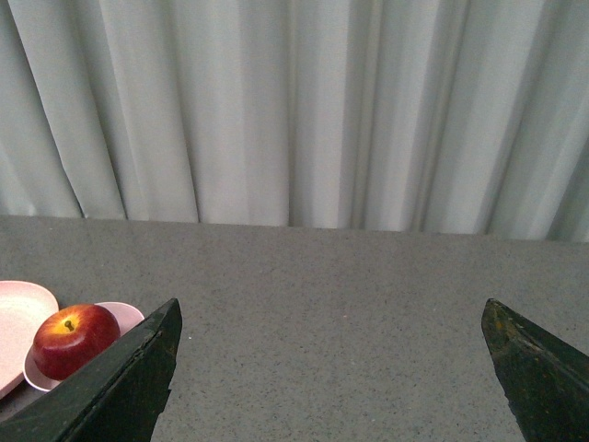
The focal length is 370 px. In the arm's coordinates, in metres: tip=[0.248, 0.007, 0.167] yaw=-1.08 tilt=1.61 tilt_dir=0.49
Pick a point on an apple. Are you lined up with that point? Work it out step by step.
Apple: pixel (76, 333)
Going straight down, the gripper lands: below the picture
Offset right in the picture ≈ -0.226 m
Offset up in the picture ≈ 0.189 m
Picture right, in the arm's axes = (cos(yaw), sin(yaw)) = (cos(-1.08), sin(-1.08)) = (0.471, -0.882)
Picture up, in the arm's axes = (-sin(yaw), cos(yaw)) = (0.882, 0.471)
Move = offset right × picture right + offset up × picture up = -0.226 × (0.471, -0.882) + 0.189 × (0.882, 0.471) = (0.060, 0.288) m
New position = tip + move = (0.248, 0.007) + (0.060, 0.288) = (0.308, 0.295) m
Length of the move = √(0.060² + 0.288²) = 0.294 m
Lined up (within 0.02 m)? 0.294 ≥ 0.02, so no
